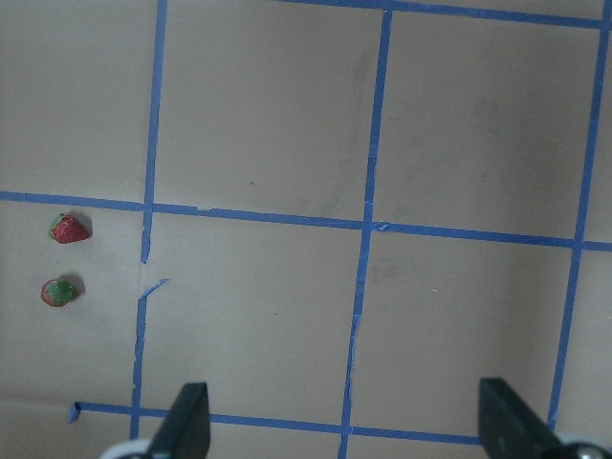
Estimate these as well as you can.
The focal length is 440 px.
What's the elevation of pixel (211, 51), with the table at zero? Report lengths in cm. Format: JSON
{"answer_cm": 0.0}
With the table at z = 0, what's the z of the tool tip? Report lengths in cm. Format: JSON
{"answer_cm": 33.6}
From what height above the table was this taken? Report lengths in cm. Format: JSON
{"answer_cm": 49.1}
